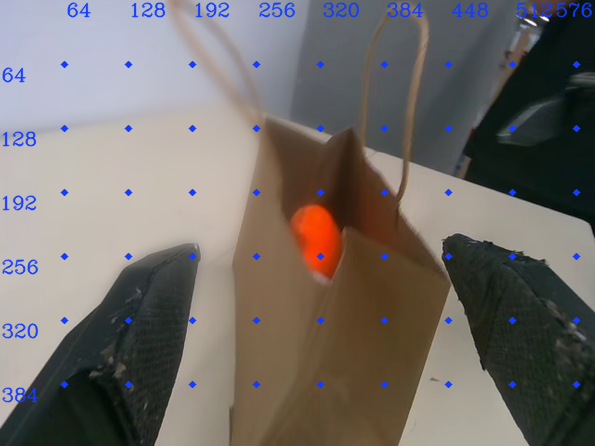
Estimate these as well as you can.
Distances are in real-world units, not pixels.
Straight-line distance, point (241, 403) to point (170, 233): 22.2 cm.
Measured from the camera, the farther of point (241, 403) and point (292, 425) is point (241, 403).
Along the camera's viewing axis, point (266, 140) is 26.2 cm out.
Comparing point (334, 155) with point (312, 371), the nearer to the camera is point (312, 371).
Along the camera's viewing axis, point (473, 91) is 89.2 cm out.
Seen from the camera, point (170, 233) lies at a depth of 40.4 cm.
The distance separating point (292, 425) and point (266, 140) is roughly 18.2 cm.
